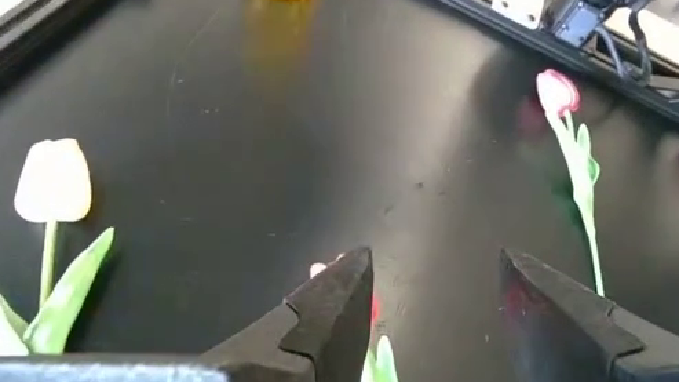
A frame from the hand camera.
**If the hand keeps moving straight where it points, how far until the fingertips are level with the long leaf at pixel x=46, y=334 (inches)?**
Approx. 3.2 inches.

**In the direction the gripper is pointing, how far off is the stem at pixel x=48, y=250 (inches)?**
Roughly 4.5 inches.

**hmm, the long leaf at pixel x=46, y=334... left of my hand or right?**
For the long leaf at pixel x=46, y=334, it's left.

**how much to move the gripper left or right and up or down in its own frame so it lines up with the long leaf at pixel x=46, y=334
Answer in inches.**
The gripper should go 7.1 inches to the left and 3.2 inches down.

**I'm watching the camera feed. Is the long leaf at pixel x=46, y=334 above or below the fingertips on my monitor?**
The long leaf at pixel x=46, y=334 appears below the fingertips in the picture.

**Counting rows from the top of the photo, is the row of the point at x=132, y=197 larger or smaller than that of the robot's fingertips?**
The row number is smaller for the point at x=132, y=197.

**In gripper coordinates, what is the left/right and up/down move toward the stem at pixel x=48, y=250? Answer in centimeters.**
Aligning the claw with the stem at pixel x=48, y=250 in gripper coordinates takes 19.8 centimeters to the left and 5.4 centimeters down.

